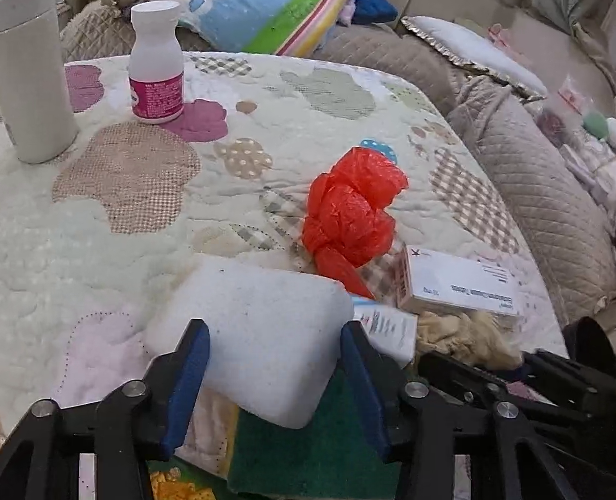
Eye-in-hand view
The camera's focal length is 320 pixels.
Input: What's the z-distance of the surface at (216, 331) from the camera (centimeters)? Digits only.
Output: 11.4
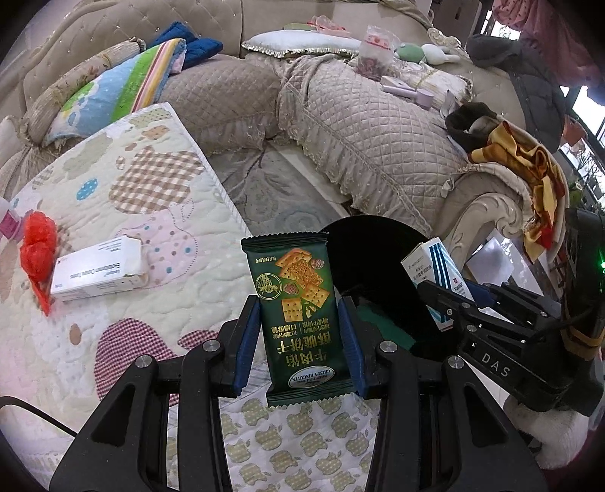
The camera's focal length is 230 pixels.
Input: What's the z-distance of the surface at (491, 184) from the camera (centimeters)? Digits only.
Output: 39.6
